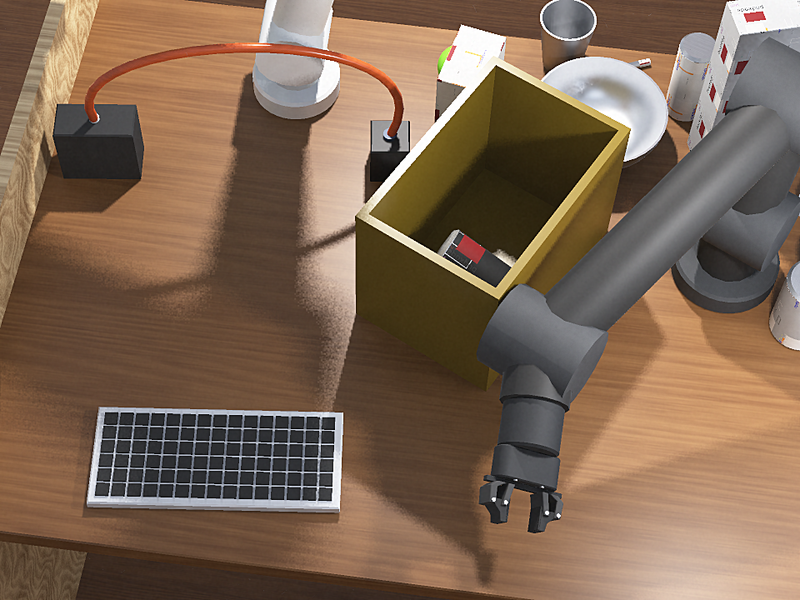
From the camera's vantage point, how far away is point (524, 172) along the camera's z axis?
84.58 inches

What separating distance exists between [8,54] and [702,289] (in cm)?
174.7

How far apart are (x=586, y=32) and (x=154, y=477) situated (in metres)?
0.88

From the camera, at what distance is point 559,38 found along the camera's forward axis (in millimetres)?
2209

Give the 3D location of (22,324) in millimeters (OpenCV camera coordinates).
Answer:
(-483, 31, 2056)

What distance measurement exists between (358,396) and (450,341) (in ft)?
0.45

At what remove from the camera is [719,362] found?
2048mm

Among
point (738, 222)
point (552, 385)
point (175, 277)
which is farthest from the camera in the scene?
point (175, 277)

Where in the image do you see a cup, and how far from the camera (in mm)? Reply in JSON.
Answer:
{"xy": [565, 31], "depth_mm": 2291}

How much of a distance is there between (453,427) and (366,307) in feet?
0.63

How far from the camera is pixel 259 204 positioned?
7.091 feet

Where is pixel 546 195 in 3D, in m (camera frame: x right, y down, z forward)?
(0.196, -0.140, 2.157)

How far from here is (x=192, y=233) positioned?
213.4cm

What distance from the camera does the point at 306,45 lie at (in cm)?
211.7

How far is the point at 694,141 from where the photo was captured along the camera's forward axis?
2.20 meters

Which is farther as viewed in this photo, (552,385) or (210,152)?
(210,152)

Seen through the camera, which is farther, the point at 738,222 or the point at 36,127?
the point at 36,127

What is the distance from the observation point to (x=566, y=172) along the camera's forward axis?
6.863ft
